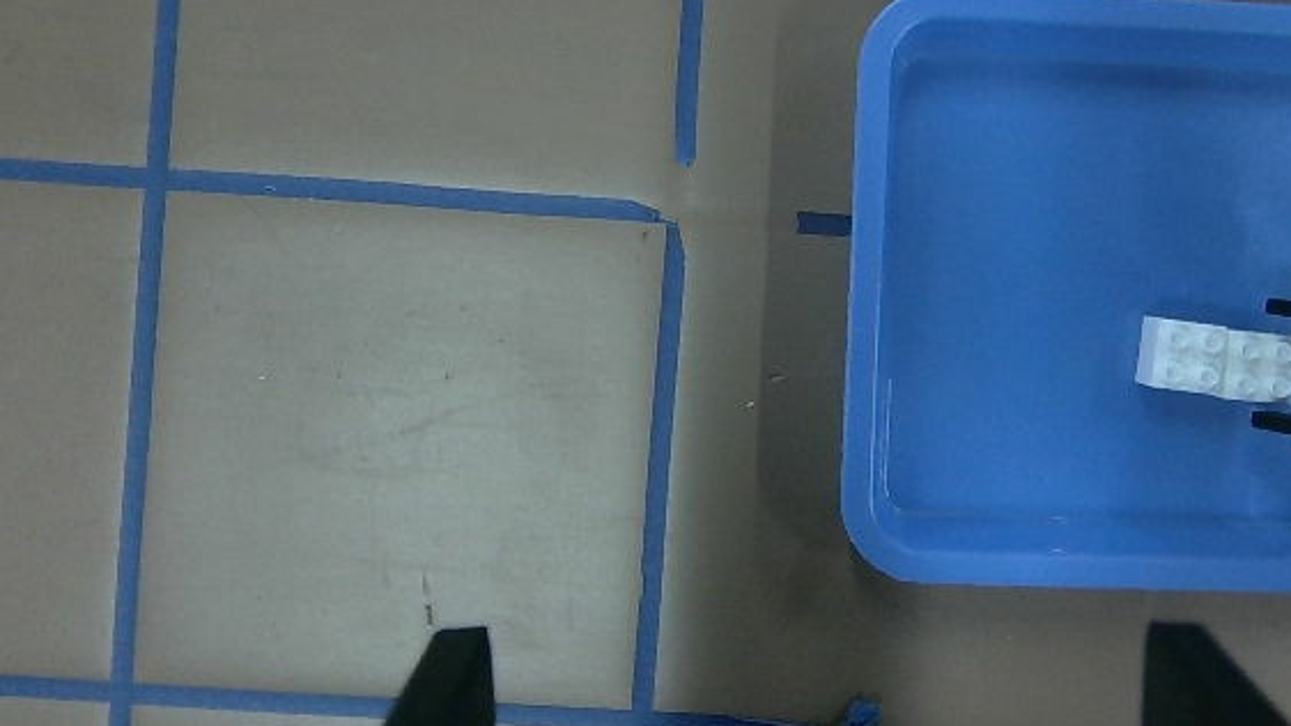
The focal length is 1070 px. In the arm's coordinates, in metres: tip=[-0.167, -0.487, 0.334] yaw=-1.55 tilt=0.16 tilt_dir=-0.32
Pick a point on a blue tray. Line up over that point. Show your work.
Blue tray: at (1085, 164)
Spot straight below the gripper: (736, 400)
Offset right in the image ~ 0.169 m
Offset up in the image ~ 0.110 m
Image right, in the arm's axes = (cos(yaw), sin(yaw)) = (cos(-1.55), sin(-1.55)) = (0.021, -1.000)
Image up, in the arm's axes = (-sin(yaw), cos(yaw)) = (1.000, 0.021)
Move = offset right * image right + offset up * image up = 0.169 * (0.021, -1.000) + 0.110 * (1.000, 0.021) = (0.114, -0.167) m
Goal = tip + move = (-0.167, -0.487) + (0.114, -0.167) = (-0.053, -0.654) m
Length of the move = sqrt(0.114**2 + (-0.167)**2) = 0.202 m
Lined up before moving (within 0.02 m)? 0.202 >= 0.02, so no
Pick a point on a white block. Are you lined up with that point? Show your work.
White block: at (1207, 359)
Spot straight below the gripper: (736, 400)
Offset right in the image ~ 0.217 m
Offset up in the image ~ 0.016 m
Image right, in the arm's axes = (cos(yaw), sin(yaw)) = (cos(-1.55), sin(-1.55)) = (0.021, -1.000)
Image up, in the arm's axes = (-sin(yaw), cos(yaw)) = (1.000, 0.021)
Move = offset right * image right + offset up * image up = 0.217 * (0.021, -1.000) + 0.016 * (1.000, 0.021) = (0.021, -0.217) m
Goal = tip + move = (-0.167, -0.487) + (0.021, -0.217) = (-0.146, -0.704) m
Length of the move = sqrt(0.021**2 + (-0.217)**2) = 0.218 m
Lined up (within 0.02 m)? 0.218 >= 0.02, so no
